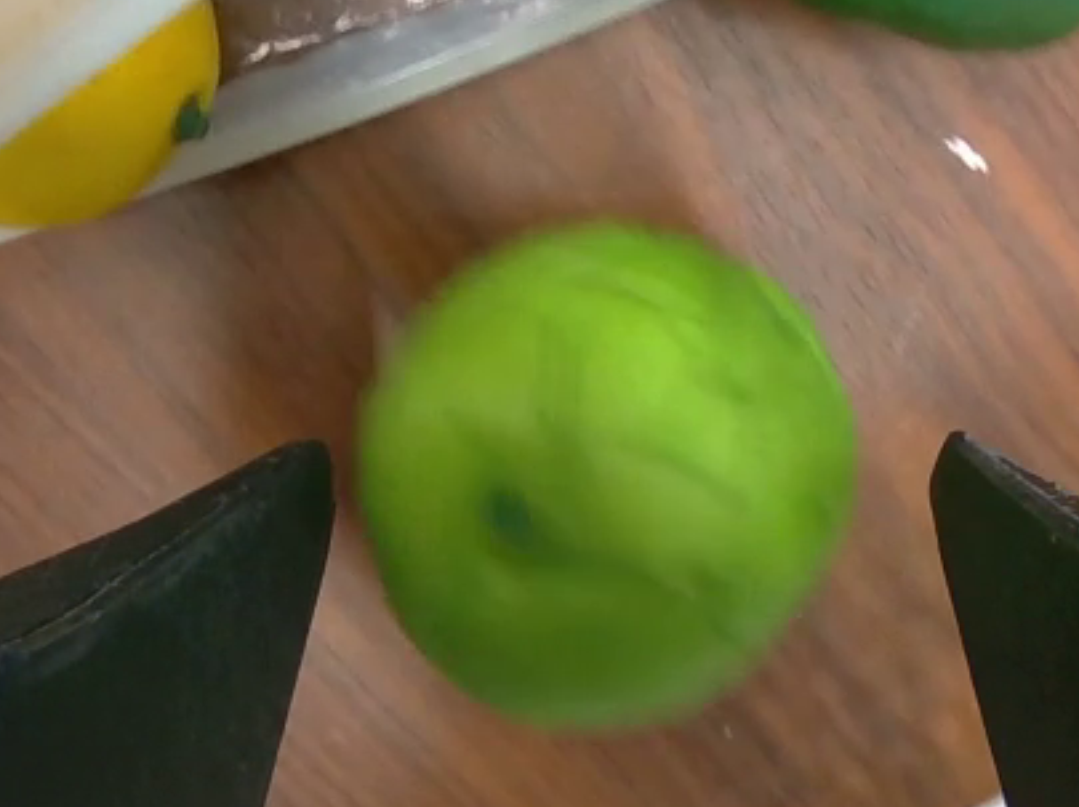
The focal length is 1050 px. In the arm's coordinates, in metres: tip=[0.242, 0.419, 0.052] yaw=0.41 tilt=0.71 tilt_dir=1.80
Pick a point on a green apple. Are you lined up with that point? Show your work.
Green apple: at (608, 427)
Where the gripper would land, going straight down: (629, 462)
Error right in the image ≈ -0.006 m
Error up in the image ≈ 0.011 m
Image right, in the arm's axes = (cos(yaw), sin(yaw)) = (cos(0.41), sin(0.41)) = (0.917, 0.399)
Image up, in the arm's axes = (-sin(yaw), cos(yaw)) = (-0.399, 0.917)
Move = error right × image right + error up × image up = -0.006 × (0.917, 0.399) + 0.011 × (-0.399, 0.917) = (-0.010, 0.008) m
New position = tip + move = (0.242, 0.419) + (-0.010, 0.008) = (0.232, 0.427) m
Length of the move = √((-0.010)² + 0.008²) = 0.013 m
Lined up (within 0.02 m)? 0.013 < 0.02, so yes
